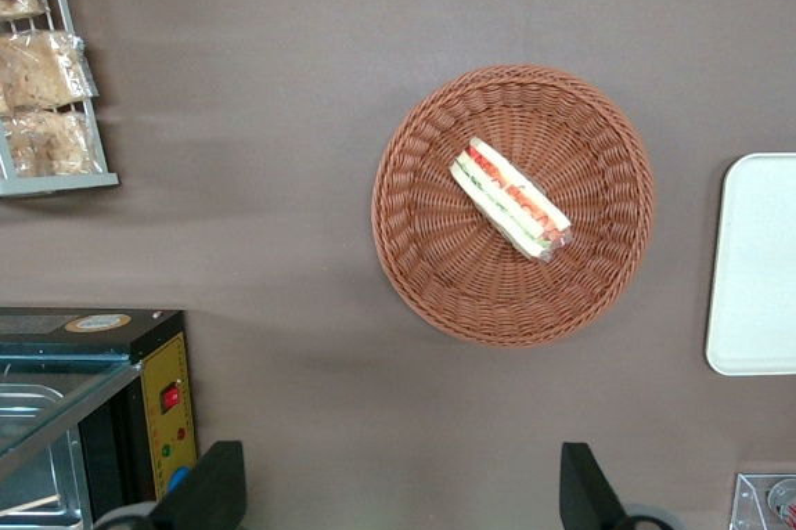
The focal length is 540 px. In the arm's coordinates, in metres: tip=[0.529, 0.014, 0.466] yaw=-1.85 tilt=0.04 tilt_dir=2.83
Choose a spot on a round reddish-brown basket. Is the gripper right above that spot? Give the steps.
Round reddish-brown basket: pixel (417, 258)
Where the gripper would land: (434, 242)
Offset right in the picture ~ -0.019 m
Offset up in the picture ~ -0.016 m
Picture right, in the arm's axes = (cos(yaw), sin(yaw)) = (cos(-1.85), sin(-1.85)) = (-0.276, -0.961)
Picture up, in the arm's axes = (-sin(yaw), cos(yaw)) = (0.961, -0.276)
Move = offset right * picture right + offset up * picture up = -0.019 * (-0.276, -0.961) + (-0.016) * (0.961, -0.276) = (-0.010, 0.023) m
New position = tip + move = (0.529, 0.014) + (-0.010, 0.023) = (0.519, 0.037) m
Distance to move = sqrt((-0.010)**2 + 0.023**2) = 0.025 m
Lined up (within 0.02 m)? 0.025 >= 0.02, so no
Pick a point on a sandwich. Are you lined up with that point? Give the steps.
Sandwich: pixel (511, 201)
Where the gripper would land: (434, 242)
Offset right in the picture ~ 0.076 m
Offset up in the picture ~ 0.051 m
Picture right, in the arm's axes = (cos(yaw), sin(yaw)) = (cos(-1.85), sin(-1.85)) = (-0.276, -0.961)
Picture up, in the arm's axes = (-sin(yaw), cos(yaw)) = (0.961, -0.276)
Move = offset right * picture right + offset up * picture up = 0.076 * (-0.276, -0.961) + 0.051 * (0.961, -0.276) = (0.028, -0.087) m
New position = tip + move = (0.529, 0.014) + (0.028, -0.087) = (0.557, -0.073) m
Distance to move = sqrt(0.028**2 + (-0.087)**2) = 0.091 m
Lined up (within 0.02 m)? 0.091 >= 0.02, so no
